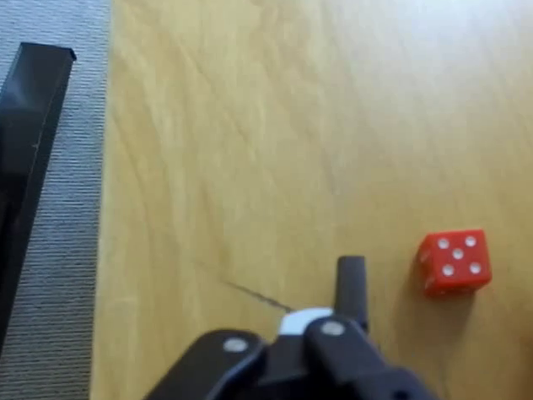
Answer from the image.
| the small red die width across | 18 mm. |
